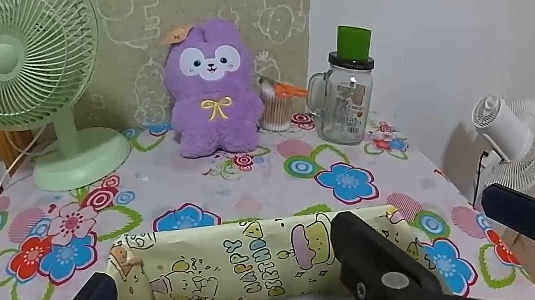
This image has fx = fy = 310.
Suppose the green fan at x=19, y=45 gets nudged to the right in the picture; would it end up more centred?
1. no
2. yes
2
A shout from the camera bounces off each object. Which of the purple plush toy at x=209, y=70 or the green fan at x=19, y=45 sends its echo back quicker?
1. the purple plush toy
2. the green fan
2
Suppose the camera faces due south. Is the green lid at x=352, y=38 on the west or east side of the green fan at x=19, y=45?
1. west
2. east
1
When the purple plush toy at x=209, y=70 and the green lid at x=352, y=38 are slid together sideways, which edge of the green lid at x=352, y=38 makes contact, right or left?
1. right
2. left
2
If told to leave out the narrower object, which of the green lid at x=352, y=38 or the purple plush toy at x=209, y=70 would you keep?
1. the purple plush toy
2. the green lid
1
